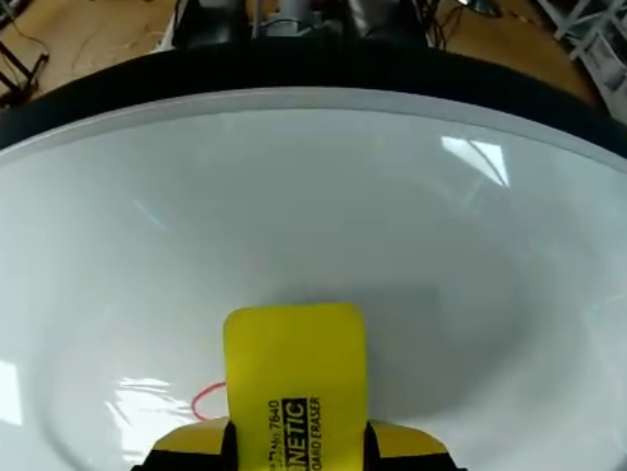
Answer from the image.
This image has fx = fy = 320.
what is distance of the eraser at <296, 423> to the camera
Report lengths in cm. I'd estimate 8.7 cm.
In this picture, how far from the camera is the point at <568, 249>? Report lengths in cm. I'd say 14.4 cm.
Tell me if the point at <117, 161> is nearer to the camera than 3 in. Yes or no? no
